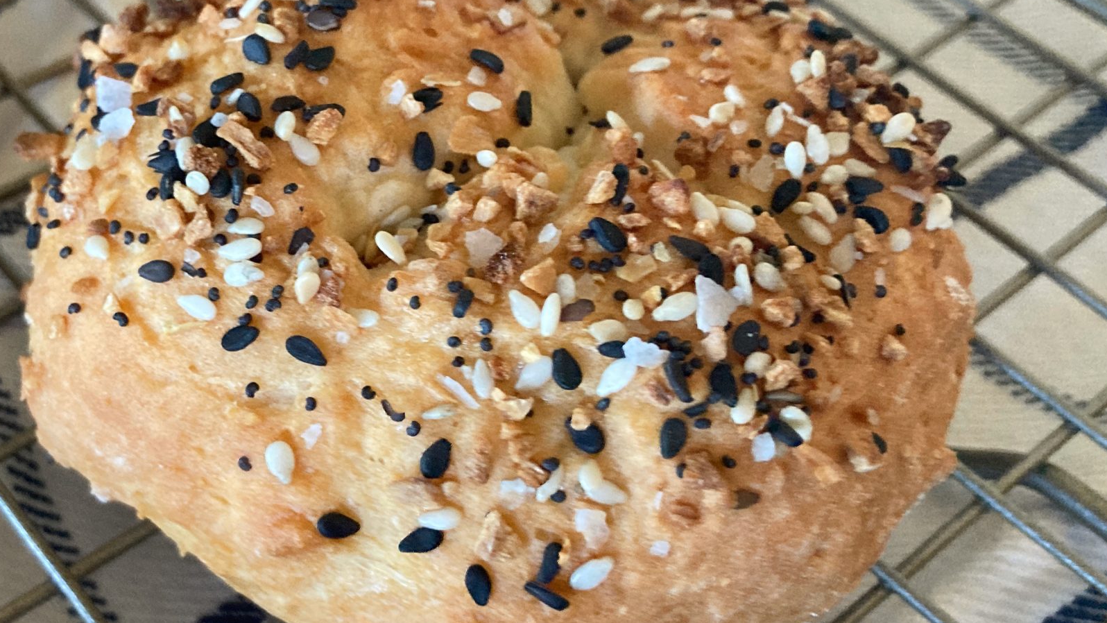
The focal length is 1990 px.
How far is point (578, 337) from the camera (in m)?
0.185
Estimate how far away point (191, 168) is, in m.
0.194
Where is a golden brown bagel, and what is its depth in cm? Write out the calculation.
Position in the image: (499, 303)
Edges: (30, 239), (961, 367)
Size in pixels = √((961 - 30)² + (367 - 239)²) = 940 px
Actual size ≈ 9.0 cm
Depth = focal length · actual size / size in pixels = 1990 · 9.0 / 940 = 19.1 cm
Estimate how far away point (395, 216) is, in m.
0.198
